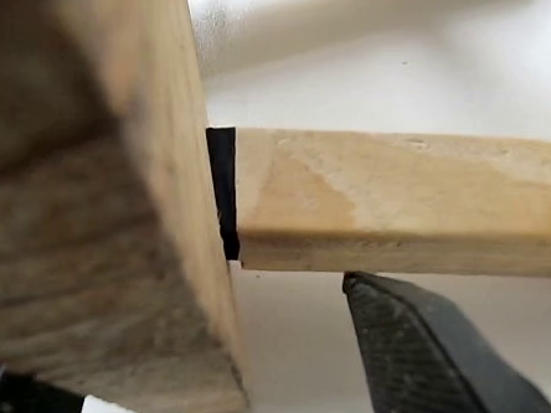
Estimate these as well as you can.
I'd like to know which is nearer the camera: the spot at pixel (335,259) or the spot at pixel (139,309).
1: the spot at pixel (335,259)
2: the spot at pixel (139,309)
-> 2: the spot at pixel (139,309)
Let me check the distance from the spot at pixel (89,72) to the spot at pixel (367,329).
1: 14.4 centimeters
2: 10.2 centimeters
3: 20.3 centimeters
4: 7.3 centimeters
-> 4: 7.3 centimeters
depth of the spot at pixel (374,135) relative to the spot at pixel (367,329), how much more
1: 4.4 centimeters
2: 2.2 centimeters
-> 2: 2.2 centimeters
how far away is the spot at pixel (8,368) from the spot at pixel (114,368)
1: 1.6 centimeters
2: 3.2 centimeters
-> 1: 1.6 centimeters
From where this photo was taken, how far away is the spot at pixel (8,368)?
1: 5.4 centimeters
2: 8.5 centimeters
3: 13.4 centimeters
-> 1: 5.4 centimeters
